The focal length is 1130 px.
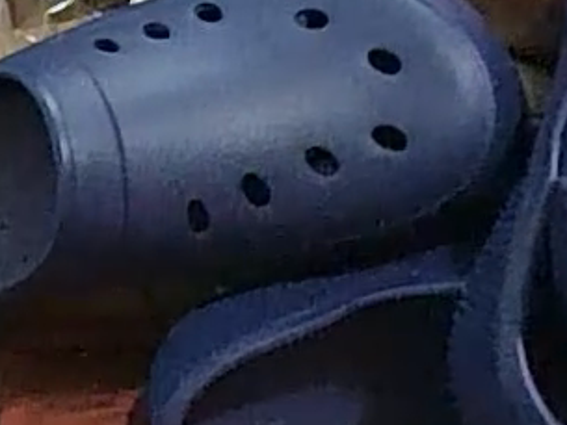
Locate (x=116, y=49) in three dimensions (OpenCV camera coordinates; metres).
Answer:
(-0.060, -0.058, 0.395)

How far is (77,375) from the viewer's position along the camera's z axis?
0.479 metres

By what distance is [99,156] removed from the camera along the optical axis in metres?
0.378

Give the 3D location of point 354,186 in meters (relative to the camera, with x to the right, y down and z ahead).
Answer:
(0.023, -0.009, 0.387)

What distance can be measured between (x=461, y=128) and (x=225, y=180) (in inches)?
3.17

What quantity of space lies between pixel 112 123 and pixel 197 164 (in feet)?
0.107

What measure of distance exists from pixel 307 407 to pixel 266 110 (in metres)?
0.114

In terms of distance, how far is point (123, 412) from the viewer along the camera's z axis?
44.9 cm

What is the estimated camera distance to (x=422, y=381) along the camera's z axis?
422 millimetres

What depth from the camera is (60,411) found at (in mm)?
449

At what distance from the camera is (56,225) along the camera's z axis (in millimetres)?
375

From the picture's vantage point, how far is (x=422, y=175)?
15.19 inches

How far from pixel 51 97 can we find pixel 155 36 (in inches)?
1.91

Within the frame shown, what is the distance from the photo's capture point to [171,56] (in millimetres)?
396

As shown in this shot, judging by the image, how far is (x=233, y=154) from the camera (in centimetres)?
38.6

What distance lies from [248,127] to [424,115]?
5.9 cm

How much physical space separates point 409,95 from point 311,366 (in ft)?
0.361

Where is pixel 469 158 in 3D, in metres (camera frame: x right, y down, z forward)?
(0.061, -0.018, 0.385)
